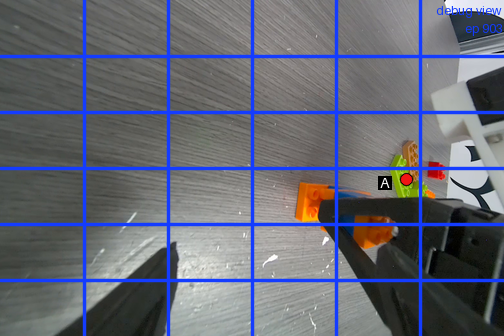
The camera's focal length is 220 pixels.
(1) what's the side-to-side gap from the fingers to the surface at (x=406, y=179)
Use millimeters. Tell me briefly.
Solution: 219 millimeters to the right or so.
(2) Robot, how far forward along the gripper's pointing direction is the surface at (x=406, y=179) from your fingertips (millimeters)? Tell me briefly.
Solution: 223 millimeters or so.
